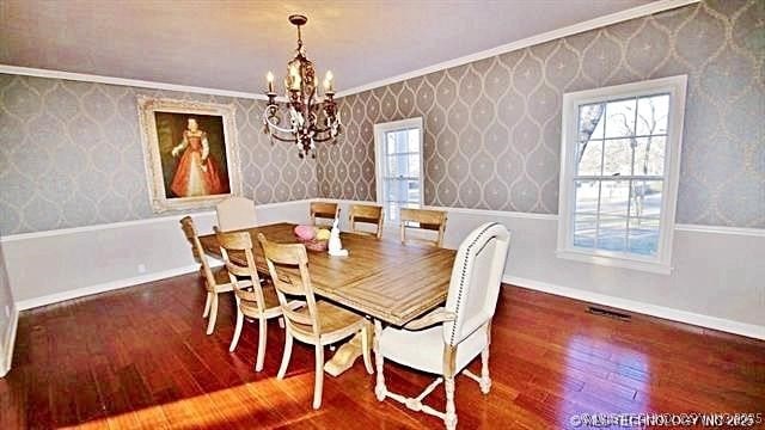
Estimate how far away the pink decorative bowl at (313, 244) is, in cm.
281.2
